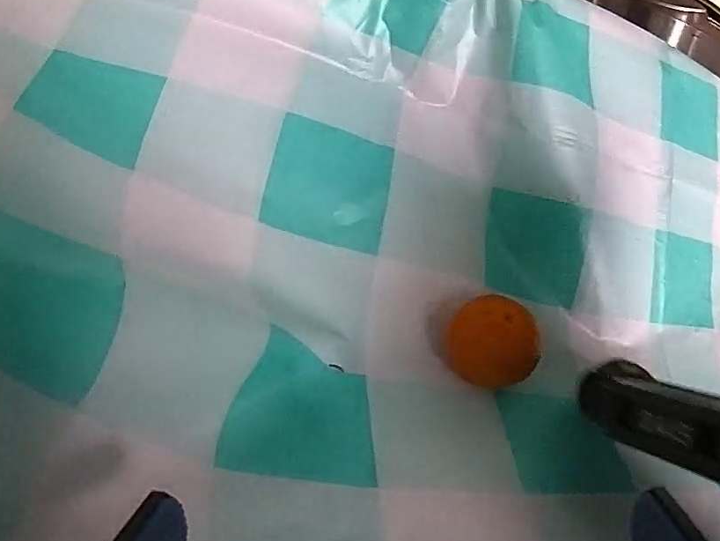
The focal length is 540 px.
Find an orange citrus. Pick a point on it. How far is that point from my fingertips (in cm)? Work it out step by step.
Where the fingertips would meet: pixel (411, 486), depth ≈ 13.1 cm
Orange citrus: pixel (492, 335), depth ≈ 22.5 cm
Forward = object depth − fingertip depth = 22.5 − 13.1 = 9.4 cm
Right of the fingertips ≈ 3.3 cm
Down from the fingertips ≈ -3.9 cm
Total distance = √(forward² + right² + down²) = √(9.4² + 3.3² + (-3.9)²) = 10.7 cm
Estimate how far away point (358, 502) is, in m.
0.171
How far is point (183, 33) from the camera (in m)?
0.196
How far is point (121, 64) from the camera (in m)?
0.185
